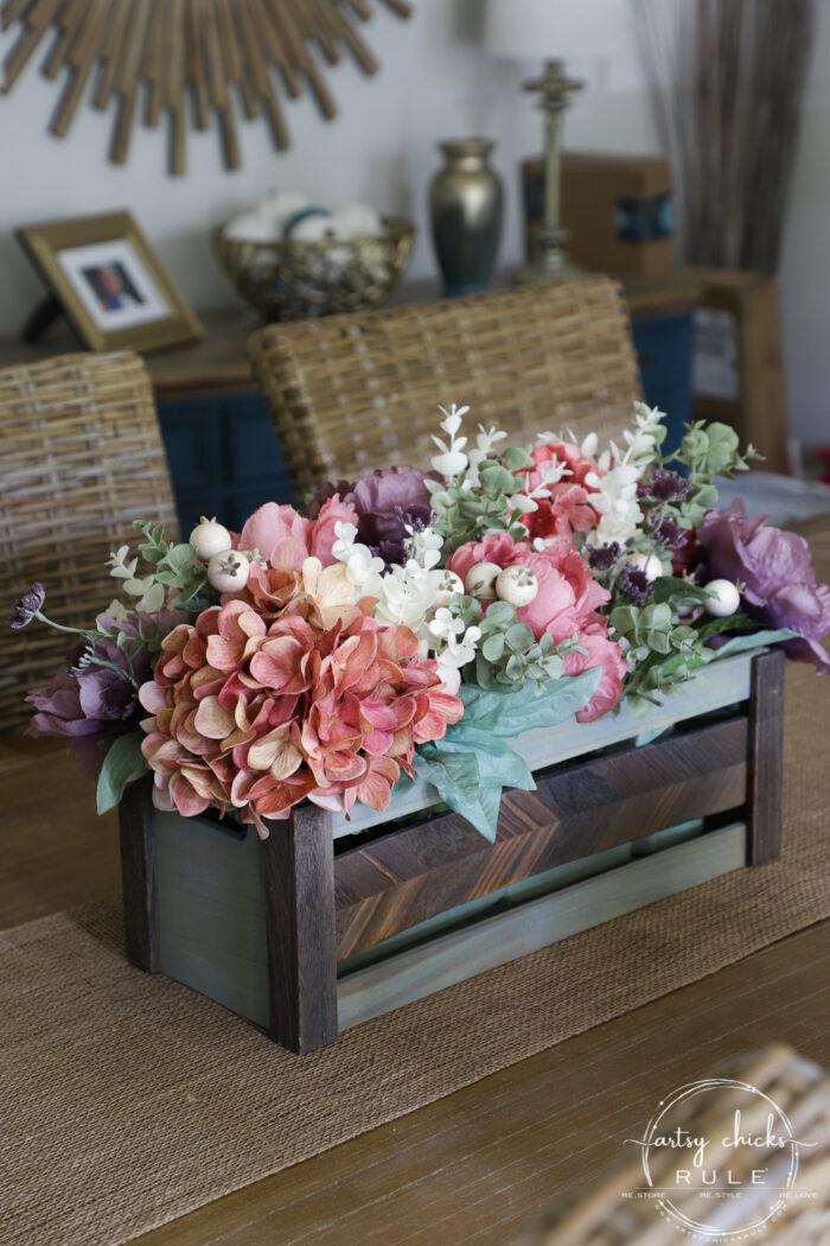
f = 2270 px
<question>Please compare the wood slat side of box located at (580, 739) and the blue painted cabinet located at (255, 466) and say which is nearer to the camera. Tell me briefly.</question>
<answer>The wood slat side of box is closest.</answer>
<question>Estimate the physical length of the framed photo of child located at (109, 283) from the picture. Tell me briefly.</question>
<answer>Roughly 0.26 m.</answer>
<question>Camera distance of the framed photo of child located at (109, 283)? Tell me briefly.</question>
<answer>Depth: 3.09 m.</answer>
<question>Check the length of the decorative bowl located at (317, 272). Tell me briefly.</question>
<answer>0.24 m.</answer>
